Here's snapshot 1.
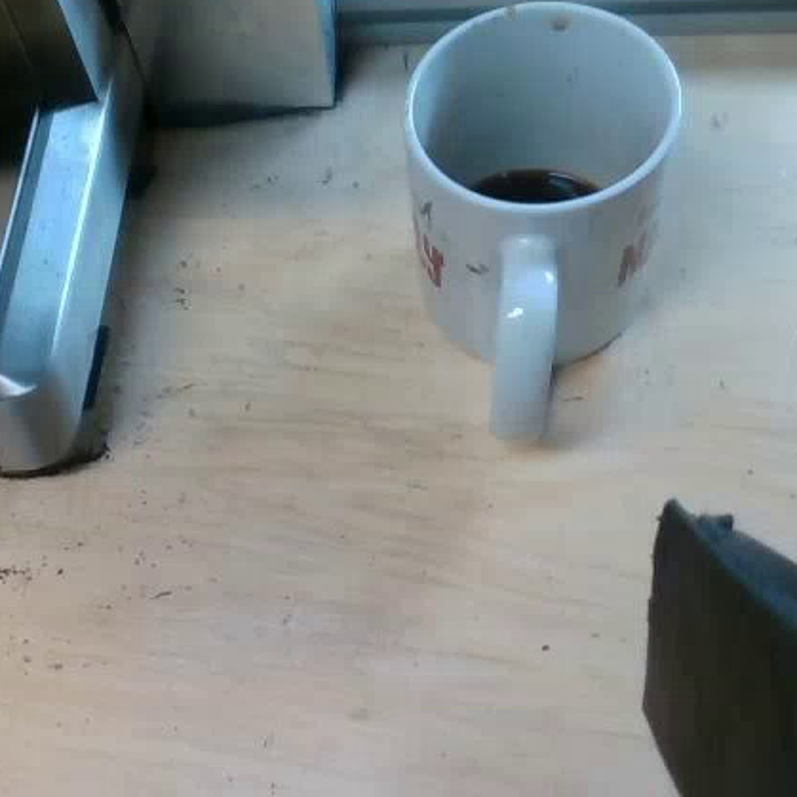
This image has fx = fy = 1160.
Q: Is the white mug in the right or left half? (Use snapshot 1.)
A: Right
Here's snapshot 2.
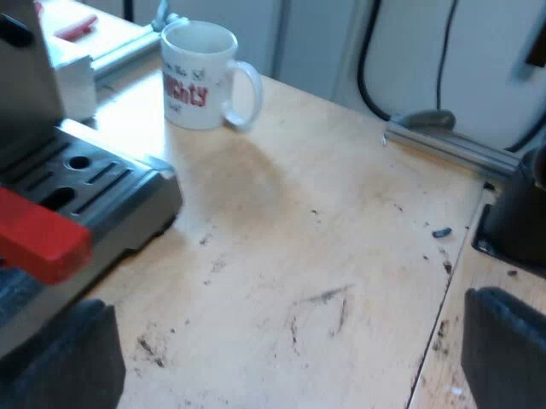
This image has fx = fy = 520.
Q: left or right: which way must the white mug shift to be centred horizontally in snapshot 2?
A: Right
